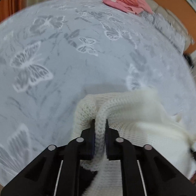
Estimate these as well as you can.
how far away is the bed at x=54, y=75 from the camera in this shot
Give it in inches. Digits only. 5.7
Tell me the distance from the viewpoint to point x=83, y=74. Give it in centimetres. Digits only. 16.5
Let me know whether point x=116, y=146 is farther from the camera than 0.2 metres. no
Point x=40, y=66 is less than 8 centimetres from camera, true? no
